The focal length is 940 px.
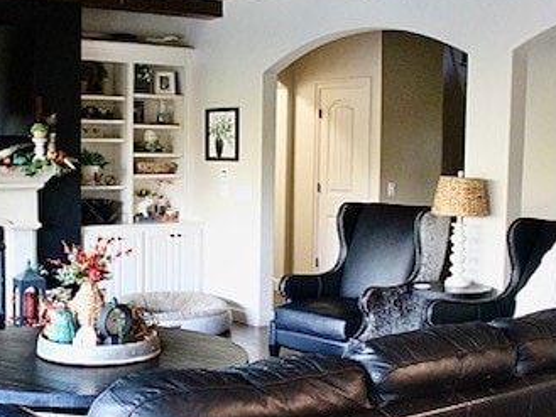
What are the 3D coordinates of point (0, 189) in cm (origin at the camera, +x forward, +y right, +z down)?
(726, -218, -15)

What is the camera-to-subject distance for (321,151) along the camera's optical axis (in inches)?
367

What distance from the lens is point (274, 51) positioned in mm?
7800

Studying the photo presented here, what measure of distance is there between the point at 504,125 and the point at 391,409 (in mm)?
3875

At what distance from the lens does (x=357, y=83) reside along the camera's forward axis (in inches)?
351

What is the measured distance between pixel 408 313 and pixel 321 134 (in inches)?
155

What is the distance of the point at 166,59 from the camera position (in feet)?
27.8

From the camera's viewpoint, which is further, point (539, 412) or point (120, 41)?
point (120, 41)

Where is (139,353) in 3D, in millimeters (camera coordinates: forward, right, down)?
(4234, -633, 664)

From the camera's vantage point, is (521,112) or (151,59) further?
(151,59)

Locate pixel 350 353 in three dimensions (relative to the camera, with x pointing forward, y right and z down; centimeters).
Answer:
(264, 20, 41)

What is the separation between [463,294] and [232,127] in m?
3.23

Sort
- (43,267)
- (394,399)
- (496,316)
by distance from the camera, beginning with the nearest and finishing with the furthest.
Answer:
1. (394,399)
2. (496,316)
3. (43,267)

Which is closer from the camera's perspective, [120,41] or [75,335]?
[75,335]

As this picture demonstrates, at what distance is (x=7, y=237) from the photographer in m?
7.33

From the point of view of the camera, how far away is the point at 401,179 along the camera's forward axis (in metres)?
8.88

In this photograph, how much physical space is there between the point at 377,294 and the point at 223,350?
4.48 ft

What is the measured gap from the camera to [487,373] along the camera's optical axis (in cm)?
277

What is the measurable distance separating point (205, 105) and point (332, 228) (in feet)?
5.82

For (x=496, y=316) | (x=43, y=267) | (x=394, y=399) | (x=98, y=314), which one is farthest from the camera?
(x=43, y=267)

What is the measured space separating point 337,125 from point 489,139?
310 cm

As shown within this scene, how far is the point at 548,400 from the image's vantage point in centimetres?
289

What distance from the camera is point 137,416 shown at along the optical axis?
217 cm
